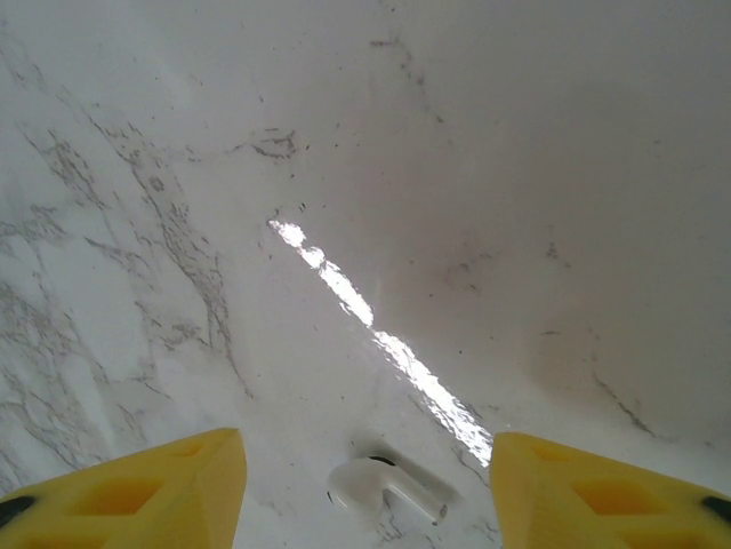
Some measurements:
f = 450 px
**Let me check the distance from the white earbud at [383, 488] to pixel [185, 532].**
About 7.3 cm, straight-line.

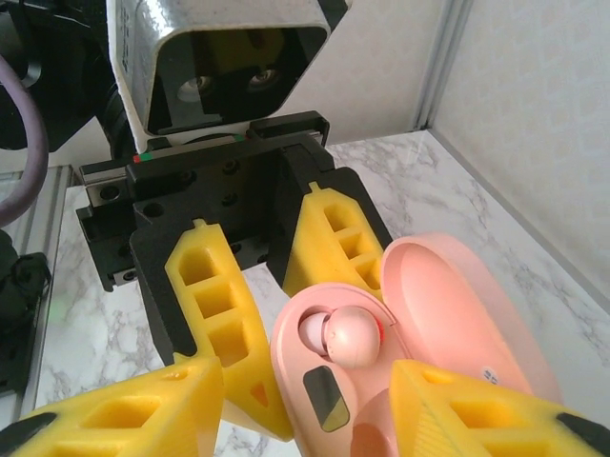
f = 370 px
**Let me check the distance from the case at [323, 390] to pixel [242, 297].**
About 3.4 cm, straight-line.

